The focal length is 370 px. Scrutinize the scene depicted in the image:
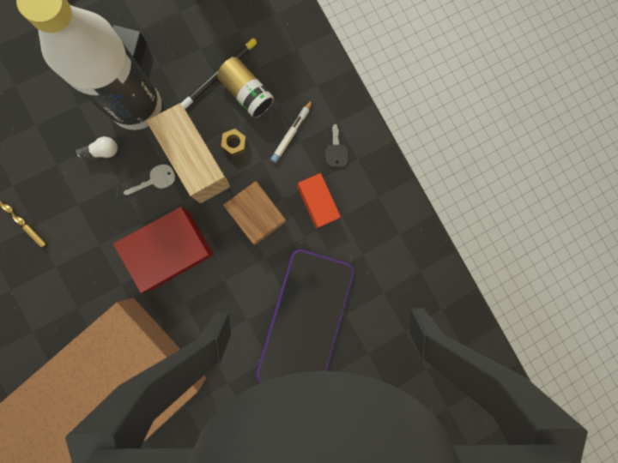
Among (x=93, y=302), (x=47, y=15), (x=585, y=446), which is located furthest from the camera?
(x=585, y=446)

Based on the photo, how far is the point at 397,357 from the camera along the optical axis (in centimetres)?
43.2

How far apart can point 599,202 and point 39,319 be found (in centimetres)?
171.8

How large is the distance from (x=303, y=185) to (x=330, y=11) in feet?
3.966

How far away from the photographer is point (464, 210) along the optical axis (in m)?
1.335

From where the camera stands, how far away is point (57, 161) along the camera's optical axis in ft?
1.364

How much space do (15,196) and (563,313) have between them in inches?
63.04

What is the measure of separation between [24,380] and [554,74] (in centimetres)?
178.3

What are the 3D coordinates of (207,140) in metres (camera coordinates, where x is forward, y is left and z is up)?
(0.432, 0.120, 0.108)

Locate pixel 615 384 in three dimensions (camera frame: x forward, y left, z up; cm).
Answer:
(133.4, -112.0, -55.9)

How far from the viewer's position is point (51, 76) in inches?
16.62

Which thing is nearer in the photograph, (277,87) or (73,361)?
(73,361)

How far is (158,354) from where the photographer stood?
1.205 feet

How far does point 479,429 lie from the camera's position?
1.422 ft

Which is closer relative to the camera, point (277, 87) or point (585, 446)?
point (277, 87)

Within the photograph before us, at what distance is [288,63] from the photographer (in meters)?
0.448

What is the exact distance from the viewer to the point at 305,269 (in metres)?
0.422
